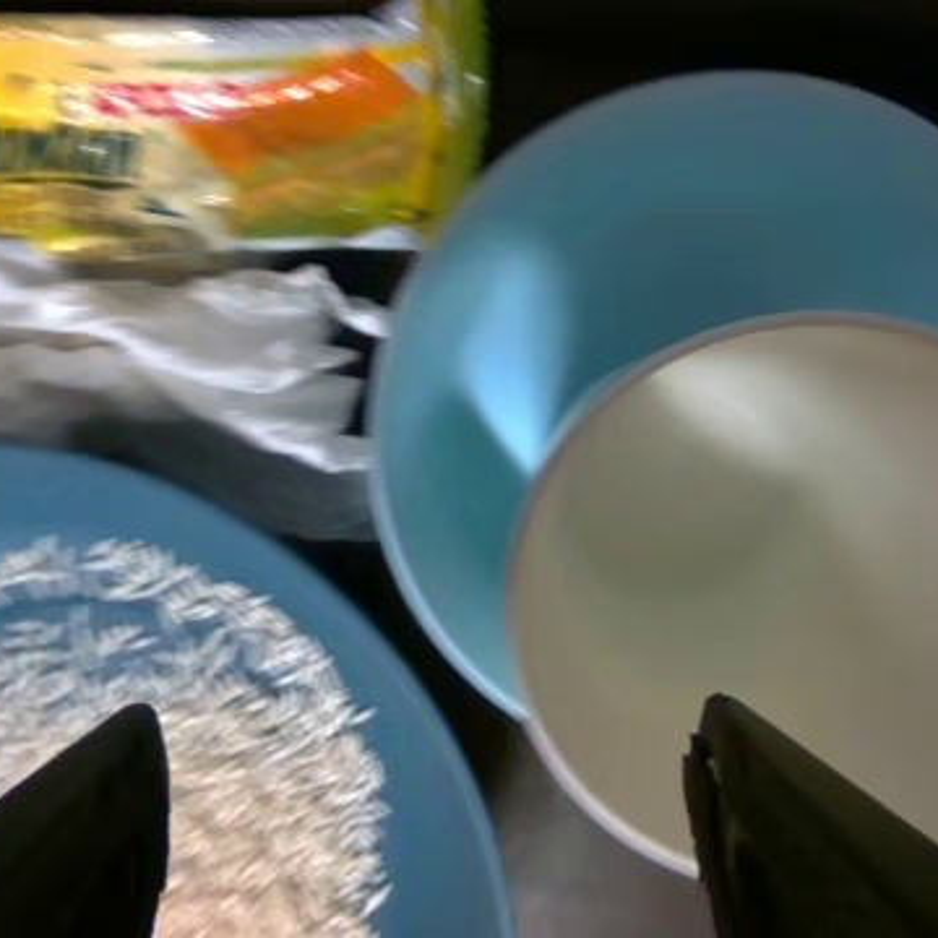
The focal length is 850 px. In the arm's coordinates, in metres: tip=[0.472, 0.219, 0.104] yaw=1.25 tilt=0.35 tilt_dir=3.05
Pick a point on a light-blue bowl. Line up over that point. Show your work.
Light-blue bowl: pixel (730, 196)
Spot straight below the gripper: (442, 632)
Gap right in the picture ≈ 0.051 m
Gap up in the picture ≈ 0.078 m
Picture right, in the arm's axes = (cos(yaw), sin(yaw)) = (cos(1.25), sin(1.25)) = (0.315, 0.949)
Picture up, in the arm's axes = (-sin(yaw), cos(yaw)) = (-0.949, 0.315)
Move = gap right · picture right + gap up · picture up = 0.051 · (0.315, 0.949) + 0.078 · (-0.949, 0.315) = (-0.058, 0.073) m
Target = tip + move = (0.472, 0.219) + (-0.058, 0.073) = (0.414, 0.292) m
Distance to move = √((-0.058)² + 0.073²) = 0.093 m
Already lined up (within 0.02 m)? 0.093 ≥ 0.02, so no
